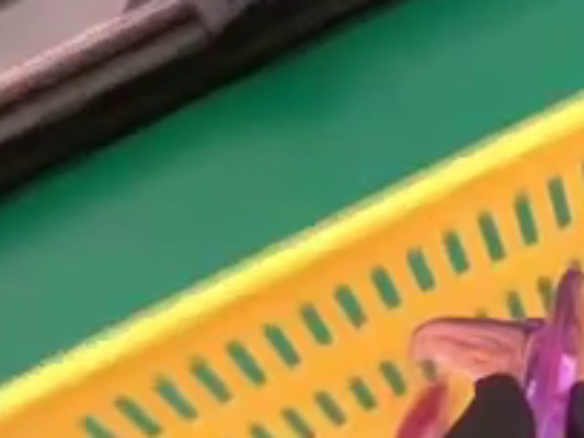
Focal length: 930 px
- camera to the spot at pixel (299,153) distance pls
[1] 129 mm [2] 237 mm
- [2] 237 mm
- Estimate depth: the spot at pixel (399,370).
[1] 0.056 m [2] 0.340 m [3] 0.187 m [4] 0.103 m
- [3] 0.187 m
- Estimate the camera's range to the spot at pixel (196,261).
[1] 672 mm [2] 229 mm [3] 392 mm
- [2] 229 mm
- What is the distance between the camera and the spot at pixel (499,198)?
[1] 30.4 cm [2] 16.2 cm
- [2] 16.2 cm
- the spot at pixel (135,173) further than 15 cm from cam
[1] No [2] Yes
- [2] Yes
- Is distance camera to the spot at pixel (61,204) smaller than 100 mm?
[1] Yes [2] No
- [2] No
